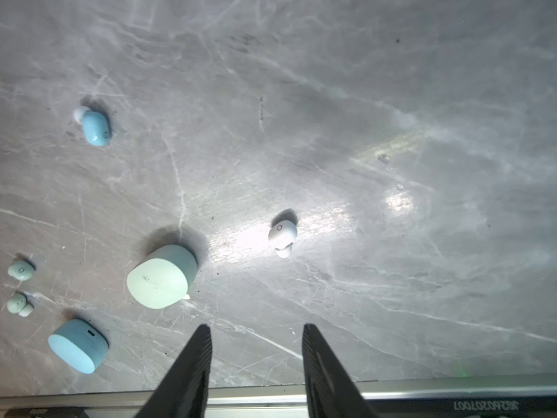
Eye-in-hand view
Operator: If a short strip of tape had to go all the way around its width, which is it more likely to reach around, the blue charging case located at (77, 343) or the light blue earbud located at (93, 121)? Answer in JSON.
Robot: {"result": "the light blue earbud"}
Operator: The light blue earbud located at (93, 121) would vanish from the frame earliest under a pan in which direction, right or left? Answer in JSON.
Robot: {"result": "right"}
Operator: Is the pixel column number of the light blue earbud located at (93, 121) higher than that of the image's centre column? Answer in JSON.
Robot: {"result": "no"}
Operator: If you ran np.flipud on the photo, which side would the blue charging case located at (77, 343) appear on, left or right? Answer in JSON.
Robot: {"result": "left"}
